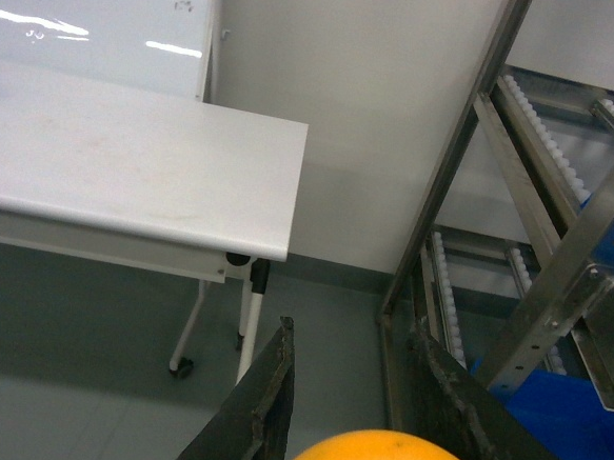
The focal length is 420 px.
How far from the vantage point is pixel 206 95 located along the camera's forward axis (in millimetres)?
967

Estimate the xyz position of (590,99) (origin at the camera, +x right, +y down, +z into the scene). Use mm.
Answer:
(772, -357, 1165)

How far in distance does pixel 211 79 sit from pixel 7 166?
47.4 cm

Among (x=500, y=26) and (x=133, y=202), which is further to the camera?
(x=500, y=26)

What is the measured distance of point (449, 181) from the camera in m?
1.151

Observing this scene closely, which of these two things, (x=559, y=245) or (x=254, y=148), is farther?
(x=254, y=148)

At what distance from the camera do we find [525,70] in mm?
1133

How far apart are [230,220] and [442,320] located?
2.550 ft

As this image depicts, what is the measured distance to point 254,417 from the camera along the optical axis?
0.068 m

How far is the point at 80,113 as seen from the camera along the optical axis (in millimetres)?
790

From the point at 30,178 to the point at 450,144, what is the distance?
918mm

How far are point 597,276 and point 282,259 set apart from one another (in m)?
0.414

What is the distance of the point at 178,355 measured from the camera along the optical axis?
114.6cm

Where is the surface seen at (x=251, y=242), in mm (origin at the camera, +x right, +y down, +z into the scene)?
(-75, 18, 573)

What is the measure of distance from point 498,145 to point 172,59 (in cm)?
71.7

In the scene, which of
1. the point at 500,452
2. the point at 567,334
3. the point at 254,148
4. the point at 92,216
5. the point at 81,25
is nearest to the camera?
the point at 500,452

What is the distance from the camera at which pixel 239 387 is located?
76mm

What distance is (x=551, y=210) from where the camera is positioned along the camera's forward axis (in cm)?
73.4

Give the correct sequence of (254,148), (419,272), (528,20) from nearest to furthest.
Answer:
(254,148) → (528,20) → (419,272)

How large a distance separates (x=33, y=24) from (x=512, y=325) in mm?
1126

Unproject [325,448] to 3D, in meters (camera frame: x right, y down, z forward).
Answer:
(0.003, 0.035, 0.067)

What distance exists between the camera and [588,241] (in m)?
0.535

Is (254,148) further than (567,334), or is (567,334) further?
(254,148)
